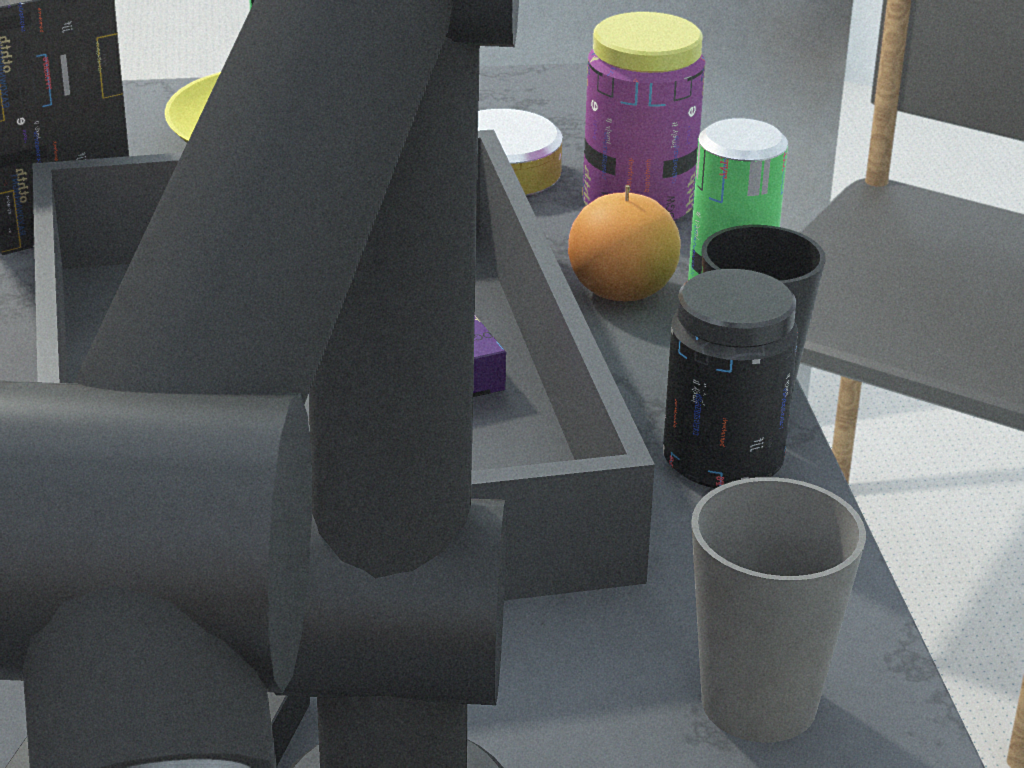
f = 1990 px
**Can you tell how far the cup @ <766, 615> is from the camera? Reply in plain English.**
The cup @ <766, 615> has a depth from the camera of 88.3 cm.

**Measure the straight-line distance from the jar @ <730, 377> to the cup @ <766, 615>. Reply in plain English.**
Between the jar @ <730, 377> and the cup @ <766, 615>, the distance is 20.9 cm.

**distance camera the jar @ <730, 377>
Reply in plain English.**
The jar @ <730, 377> is at a depth of 106.3 cm.

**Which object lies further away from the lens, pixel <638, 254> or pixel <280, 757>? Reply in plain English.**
Between pixel <280, 757> and pixel <638, 254>, the one that lies farther from the camera is pixel <638, 254>.

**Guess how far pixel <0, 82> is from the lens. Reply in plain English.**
Pixel <0, 82> sits 126.3 cm from the camera.

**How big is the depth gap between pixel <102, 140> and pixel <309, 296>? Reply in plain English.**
Behind pixel <309, 296>, at a greater camera distance, sits pixel <102, 140>, by 75.3 cm.

